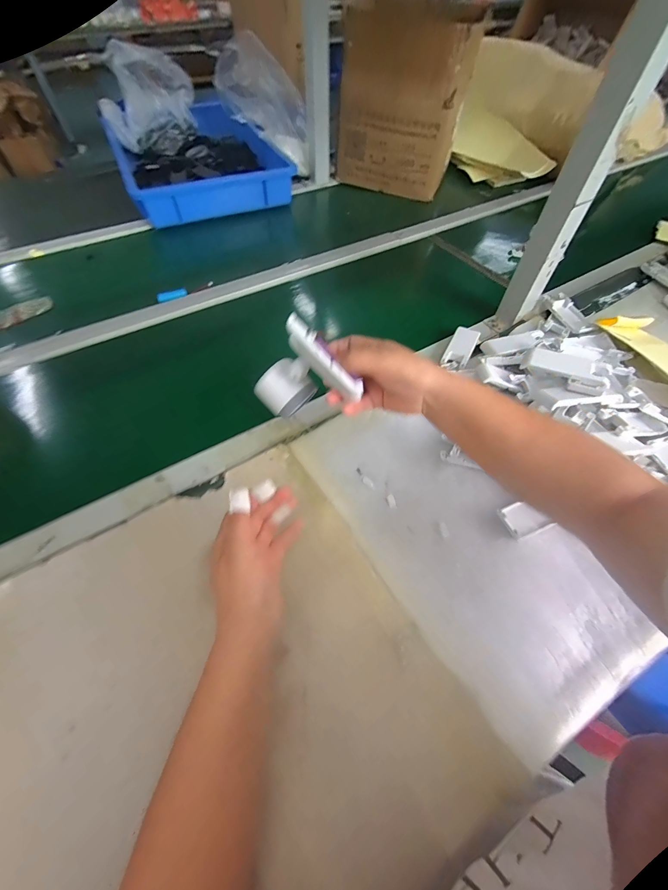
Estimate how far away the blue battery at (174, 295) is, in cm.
64.3
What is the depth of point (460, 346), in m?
0.546
